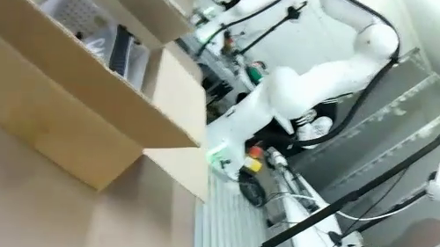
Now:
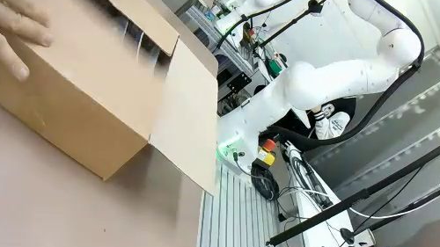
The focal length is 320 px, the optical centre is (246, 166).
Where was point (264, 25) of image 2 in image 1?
[242, 33]
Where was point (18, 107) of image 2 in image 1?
[11, 119]
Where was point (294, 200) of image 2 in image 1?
[281, 206]
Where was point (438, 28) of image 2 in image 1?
[415, 30]
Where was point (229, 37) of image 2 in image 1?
[208, 46]
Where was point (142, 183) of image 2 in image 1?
[135, 193]
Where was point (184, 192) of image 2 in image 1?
[176, 201]
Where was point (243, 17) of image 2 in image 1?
[222, 25]
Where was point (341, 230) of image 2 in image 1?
[330, 233]
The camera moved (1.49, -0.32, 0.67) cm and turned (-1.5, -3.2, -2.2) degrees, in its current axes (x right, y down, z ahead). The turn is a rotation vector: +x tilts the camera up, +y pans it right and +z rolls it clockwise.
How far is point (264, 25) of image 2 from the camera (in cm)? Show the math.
Same point in image 1: (242, 33)
Lens distortion: too large to triangulate
Estimated depth ~ 263.3 cm
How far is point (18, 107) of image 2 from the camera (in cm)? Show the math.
Same point in image 1: (11, 119)
Lens distortion: too large to triangulate
Estimated depth ~ 31.1 cm
